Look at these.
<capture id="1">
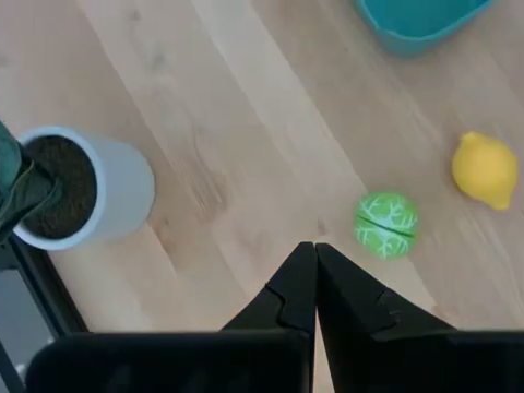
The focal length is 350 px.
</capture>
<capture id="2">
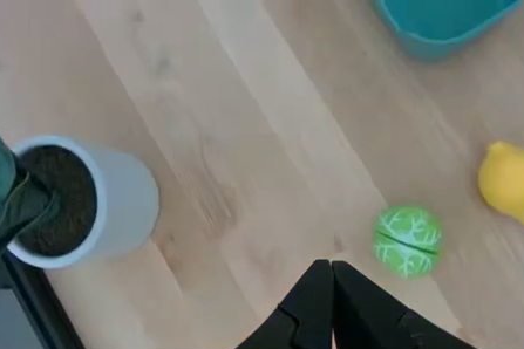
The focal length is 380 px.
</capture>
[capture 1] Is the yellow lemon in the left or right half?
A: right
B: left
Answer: A
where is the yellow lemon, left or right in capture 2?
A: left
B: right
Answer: B
